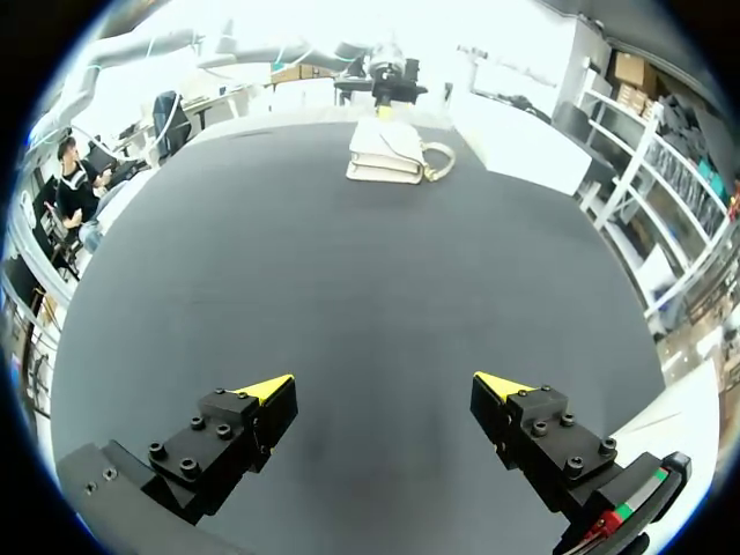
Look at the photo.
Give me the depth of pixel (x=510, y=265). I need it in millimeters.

324 mm.

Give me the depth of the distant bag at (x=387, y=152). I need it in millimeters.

376 mm.

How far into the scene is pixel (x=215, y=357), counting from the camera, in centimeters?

20.7 cm.

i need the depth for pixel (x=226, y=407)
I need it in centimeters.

6.3 cm.

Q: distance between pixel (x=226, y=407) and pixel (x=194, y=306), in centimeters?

24.9 cm.

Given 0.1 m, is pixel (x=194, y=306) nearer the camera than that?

Nope.

